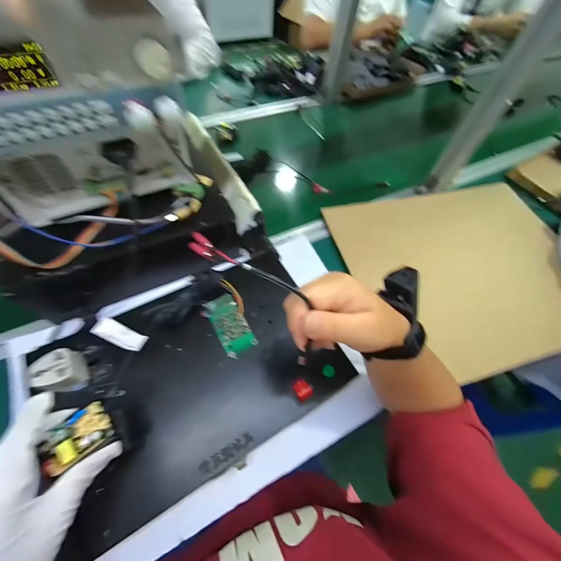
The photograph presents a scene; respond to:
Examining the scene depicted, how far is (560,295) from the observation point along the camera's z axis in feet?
1.559

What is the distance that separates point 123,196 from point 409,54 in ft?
4.168

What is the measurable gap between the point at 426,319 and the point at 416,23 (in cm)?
170.2

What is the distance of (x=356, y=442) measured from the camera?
28.11 inches

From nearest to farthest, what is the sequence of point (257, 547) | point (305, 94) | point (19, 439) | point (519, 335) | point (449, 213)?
point (19, 439)
point (257, 547)
point (519, 335)
point (449, 213)
point (305, 94)

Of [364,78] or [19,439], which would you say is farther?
[364,78]

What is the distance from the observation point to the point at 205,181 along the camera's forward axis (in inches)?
15.73

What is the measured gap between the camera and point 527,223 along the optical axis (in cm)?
55.2

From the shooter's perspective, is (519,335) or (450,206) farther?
(450,206)

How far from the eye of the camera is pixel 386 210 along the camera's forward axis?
0.483m

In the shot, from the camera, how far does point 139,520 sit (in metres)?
0.259

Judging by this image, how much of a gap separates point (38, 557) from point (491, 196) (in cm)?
91.0

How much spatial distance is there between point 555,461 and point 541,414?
19.2 centimetres

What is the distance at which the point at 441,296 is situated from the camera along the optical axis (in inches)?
29.60

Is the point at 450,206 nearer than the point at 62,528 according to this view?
No

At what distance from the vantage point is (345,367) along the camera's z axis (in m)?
0.343

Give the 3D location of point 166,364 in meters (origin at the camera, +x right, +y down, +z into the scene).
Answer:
(-0.144, 0.106, 0.329)

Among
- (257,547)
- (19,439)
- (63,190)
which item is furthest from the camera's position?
(63,190)

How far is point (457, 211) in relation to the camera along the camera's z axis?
72.0 centimetres

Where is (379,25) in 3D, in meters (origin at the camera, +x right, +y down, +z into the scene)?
(0.405, -1.038, 1.058)

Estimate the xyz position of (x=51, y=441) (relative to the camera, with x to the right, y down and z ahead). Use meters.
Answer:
(-0.193, 0.136, 0.219)

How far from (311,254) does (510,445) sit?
4.628 ft

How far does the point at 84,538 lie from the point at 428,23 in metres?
2.221
